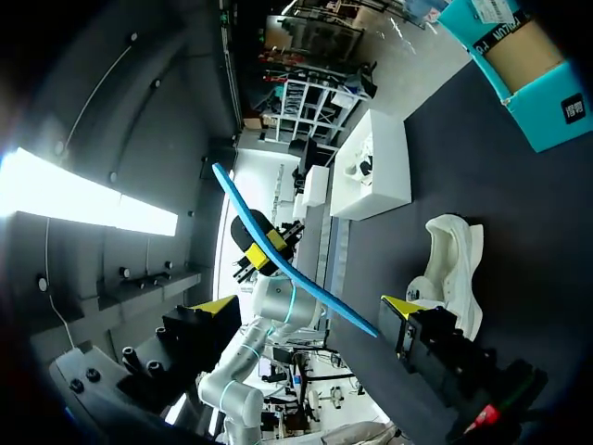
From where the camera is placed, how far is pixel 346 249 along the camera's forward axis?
3.221 ft

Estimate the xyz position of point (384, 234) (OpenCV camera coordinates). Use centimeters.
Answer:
(26.0, 2.1, 64.7)

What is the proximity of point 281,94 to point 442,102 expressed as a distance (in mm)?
3413

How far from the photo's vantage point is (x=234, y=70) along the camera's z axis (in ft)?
8.975

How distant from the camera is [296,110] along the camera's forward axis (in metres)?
3.449

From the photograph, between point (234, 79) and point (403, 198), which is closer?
point (403, 198)

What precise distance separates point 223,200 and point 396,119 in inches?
188.16

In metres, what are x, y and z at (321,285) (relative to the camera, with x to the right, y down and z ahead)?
(0.082, 0.406, 1.350)

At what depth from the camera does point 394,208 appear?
0.605 metres

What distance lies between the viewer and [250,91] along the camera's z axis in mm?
2732

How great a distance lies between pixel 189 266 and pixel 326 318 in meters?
4.497

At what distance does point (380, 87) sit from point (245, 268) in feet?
10.408

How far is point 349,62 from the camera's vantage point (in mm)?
2707

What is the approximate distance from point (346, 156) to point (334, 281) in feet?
2.231

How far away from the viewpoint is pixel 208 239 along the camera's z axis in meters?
4.475

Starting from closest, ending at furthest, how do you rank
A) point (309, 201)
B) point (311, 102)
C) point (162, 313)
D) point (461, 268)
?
point (461, 268) < point (309, 201) < point (162, 313) < point (311, 102)

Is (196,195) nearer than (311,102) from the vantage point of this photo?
No

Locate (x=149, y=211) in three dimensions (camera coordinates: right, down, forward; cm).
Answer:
(-164.1, -16.7, 148.1)

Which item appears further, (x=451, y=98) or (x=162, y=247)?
(x=162, y=247)

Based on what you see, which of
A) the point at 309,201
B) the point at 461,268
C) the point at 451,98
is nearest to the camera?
the point at 461,268

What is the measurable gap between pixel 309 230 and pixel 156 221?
1.729m

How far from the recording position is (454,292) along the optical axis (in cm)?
23.7

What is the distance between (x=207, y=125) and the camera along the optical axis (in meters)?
3.825
